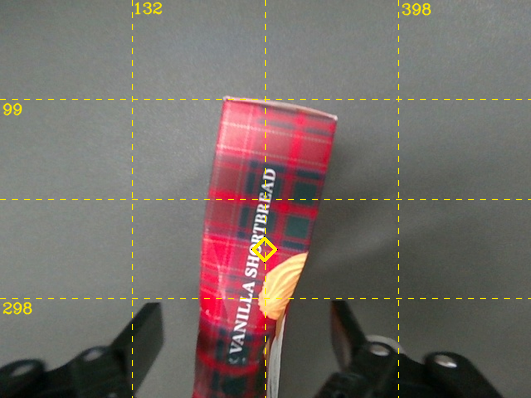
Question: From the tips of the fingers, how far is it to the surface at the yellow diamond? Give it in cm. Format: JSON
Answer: {"result_cm": 5.4}

